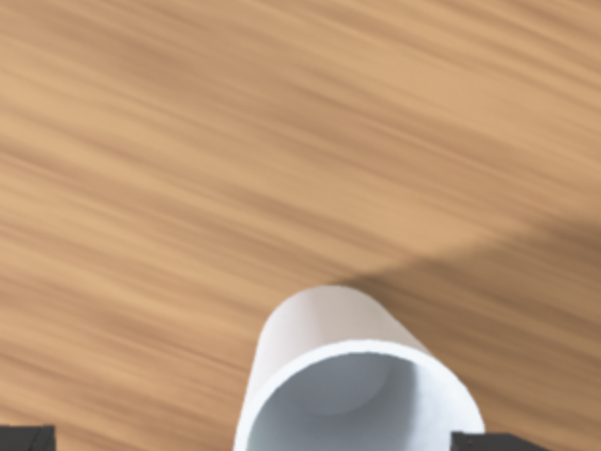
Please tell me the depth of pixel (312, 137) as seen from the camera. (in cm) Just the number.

37.5

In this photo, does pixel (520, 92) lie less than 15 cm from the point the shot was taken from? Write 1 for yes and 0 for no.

0

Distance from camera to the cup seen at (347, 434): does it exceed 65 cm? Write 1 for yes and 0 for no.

0

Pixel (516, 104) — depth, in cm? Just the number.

37.8

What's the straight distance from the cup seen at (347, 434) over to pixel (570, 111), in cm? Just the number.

13.0

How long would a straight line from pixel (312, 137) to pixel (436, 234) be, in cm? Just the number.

5.4

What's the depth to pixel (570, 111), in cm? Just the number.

38.0

